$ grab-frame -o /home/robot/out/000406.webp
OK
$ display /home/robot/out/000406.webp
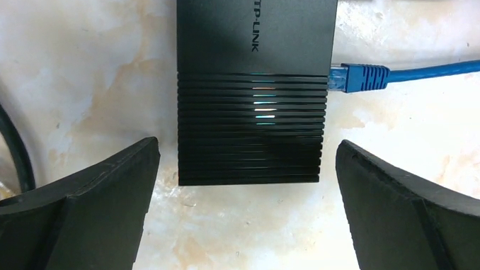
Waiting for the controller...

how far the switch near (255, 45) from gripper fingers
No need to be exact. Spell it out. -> Five centimetres.
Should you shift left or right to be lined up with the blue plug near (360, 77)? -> Right.
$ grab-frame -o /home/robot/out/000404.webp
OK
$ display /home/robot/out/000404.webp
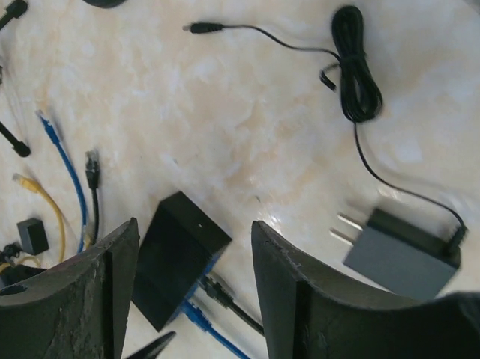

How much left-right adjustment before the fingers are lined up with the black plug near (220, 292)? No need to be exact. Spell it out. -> Right two centimetres.
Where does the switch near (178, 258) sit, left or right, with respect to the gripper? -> Left.
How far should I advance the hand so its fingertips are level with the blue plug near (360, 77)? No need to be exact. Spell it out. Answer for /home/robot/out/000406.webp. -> Two centimetres.
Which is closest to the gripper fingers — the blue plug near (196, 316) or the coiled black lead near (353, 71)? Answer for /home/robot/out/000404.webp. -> The coiled black lead.
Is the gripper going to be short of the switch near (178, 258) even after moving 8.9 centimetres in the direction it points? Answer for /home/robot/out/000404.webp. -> No.
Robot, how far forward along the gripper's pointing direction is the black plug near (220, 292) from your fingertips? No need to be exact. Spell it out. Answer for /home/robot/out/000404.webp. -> Three centimetres.
